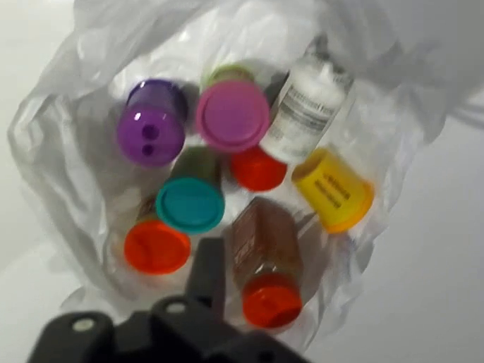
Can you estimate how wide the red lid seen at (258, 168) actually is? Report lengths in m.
About 0.043m
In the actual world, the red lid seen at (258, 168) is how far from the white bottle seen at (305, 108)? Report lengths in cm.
About 6.2cm
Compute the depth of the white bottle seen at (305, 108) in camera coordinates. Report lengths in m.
About 0.362m
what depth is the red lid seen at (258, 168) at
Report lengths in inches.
About 15.5in
